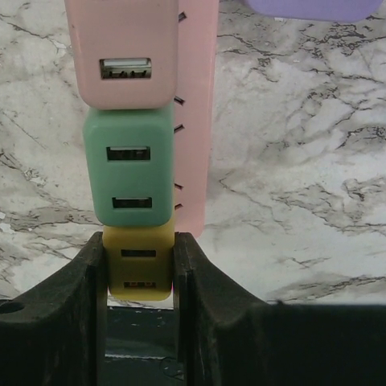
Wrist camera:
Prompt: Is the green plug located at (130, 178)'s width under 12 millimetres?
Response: no

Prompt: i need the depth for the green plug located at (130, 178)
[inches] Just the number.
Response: 4.1

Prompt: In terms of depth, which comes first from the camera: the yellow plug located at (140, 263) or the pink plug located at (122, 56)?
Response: pink plug

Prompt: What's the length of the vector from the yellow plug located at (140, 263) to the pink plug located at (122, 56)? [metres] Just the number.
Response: 0.073

